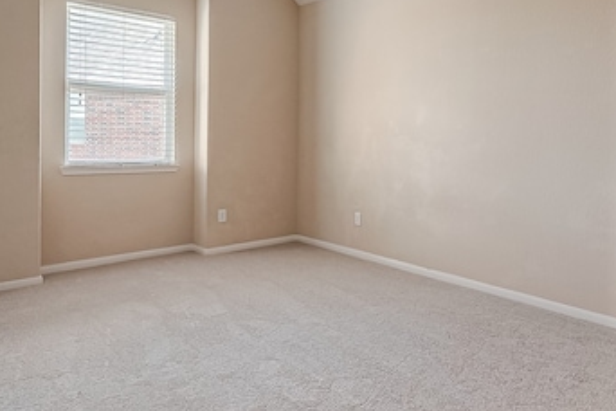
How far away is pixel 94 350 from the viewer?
2.93m

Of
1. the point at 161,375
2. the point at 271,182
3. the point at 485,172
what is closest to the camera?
the point at 161,375

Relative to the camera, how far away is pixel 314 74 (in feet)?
16.6

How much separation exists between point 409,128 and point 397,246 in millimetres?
1032

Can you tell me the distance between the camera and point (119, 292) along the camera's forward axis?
155 inches

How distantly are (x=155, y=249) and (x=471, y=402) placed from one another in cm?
367

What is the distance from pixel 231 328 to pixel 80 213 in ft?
7.34

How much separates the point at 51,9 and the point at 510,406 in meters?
4.50

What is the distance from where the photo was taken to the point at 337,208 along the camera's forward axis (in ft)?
16.2

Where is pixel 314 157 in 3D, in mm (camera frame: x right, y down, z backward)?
(104, -520, -5179)

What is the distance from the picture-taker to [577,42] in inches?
105

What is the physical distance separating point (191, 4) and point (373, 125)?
2.22m

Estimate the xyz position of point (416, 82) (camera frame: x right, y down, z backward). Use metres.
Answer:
(0.92, -1.04, -3.91)

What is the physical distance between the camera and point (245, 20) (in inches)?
191

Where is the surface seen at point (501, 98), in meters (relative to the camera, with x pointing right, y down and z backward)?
(1.38, -0.76, -3.20)

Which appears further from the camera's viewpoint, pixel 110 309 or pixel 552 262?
pixel 110 309

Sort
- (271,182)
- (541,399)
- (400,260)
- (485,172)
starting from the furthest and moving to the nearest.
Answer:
(271,182) > (400,260) > (485,172) > (541,399)

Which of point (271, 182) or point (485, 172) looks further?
point (271, 182)

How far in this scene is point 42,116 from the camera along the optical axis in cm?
448

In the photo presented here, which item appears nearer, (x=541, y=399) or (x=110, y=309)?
(x=541, y=399)

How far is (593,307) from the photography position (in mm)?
2775

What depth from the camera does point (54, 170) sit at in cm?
456

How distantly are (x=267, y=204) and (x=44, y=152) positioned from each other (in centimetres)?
192
